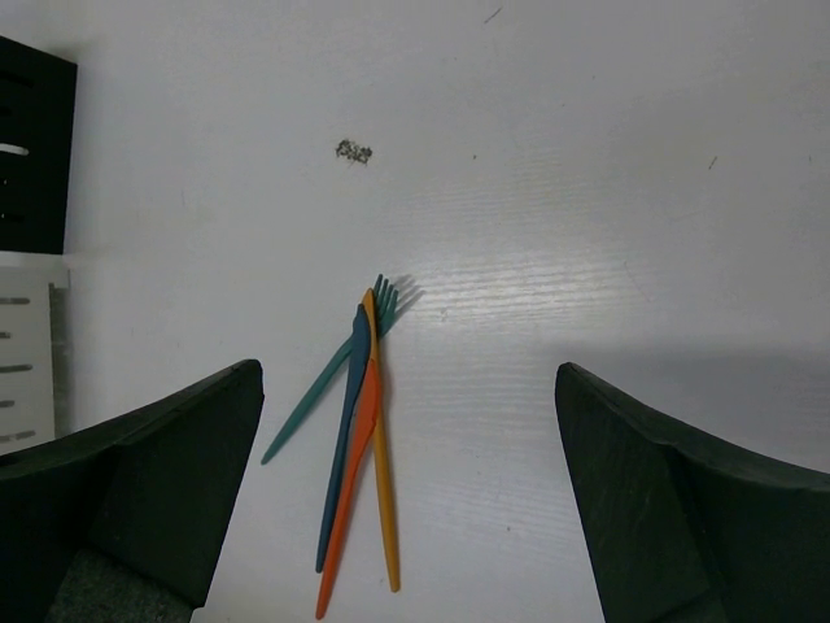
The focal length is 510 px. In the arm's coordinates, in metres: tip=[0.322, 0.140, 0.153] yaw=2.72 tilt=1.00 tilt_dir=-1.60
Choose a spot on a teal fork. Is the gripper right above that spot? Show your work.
Teal fork: pixel (384, 291)
Going straight down, the gripper lands at: (552, 349)
Gap right in the picture ≈ -0.101 m
Gap up in the picture ≈ 0.032 m
Picture right, in the arm's axes = (cos(yaw), sin(yaw)) = (cos(2.72), sin(2.72)) = (-0.912, 0.409)
Picture up, in the arm's axes = (-sin(yaw), cos(yaw)) = (-0.409, -0.912)
Move = gap right · picture right + gap up · picture up = -0.101 · (-0.912, 0.409) + 0.032 · (-0.409, -0.912) = (0.079, -0.070) m
Goal = tip + move = (0.322, 0.140) + (0.079, -0.070) = (0.401, 0.070) m
Length of the move = √(0.079² + (-0.070)²) = 0.106 m
Lined up (within 0.02 m)? 0.106 ≥ 0.02, so no
